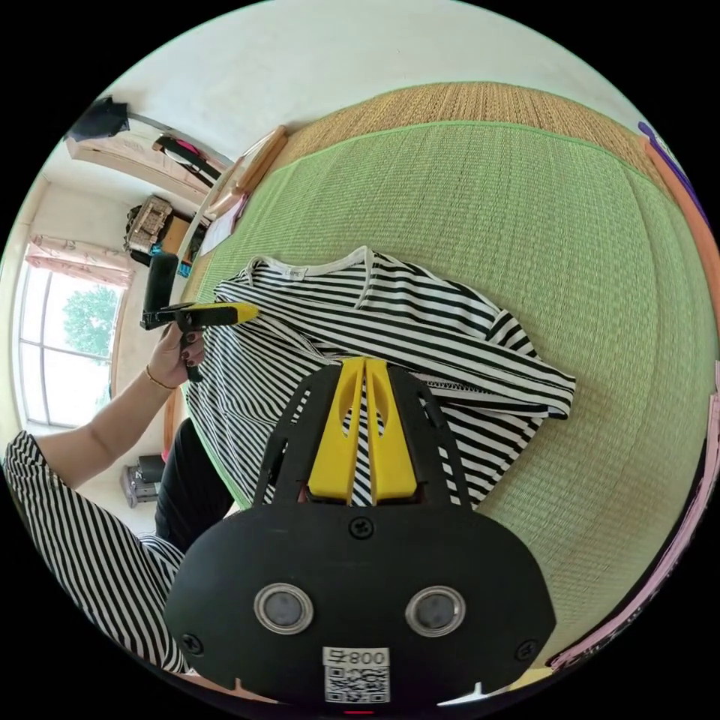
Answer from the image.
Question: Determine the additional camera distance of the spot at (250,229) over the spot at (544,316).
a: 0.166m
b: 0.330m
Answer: b

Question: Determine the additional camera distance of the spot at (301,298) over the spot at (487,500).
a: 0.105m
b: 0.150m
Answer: b

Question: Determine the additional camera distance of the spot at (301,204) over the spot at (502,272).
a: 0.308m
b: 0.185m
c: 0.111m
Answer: b

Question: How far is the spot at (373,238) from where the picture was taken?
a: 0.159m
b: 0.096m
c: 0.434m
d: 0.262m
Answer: d

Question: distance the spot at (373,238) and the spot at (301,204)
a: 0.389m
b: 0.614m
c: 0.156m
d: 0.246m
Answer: d

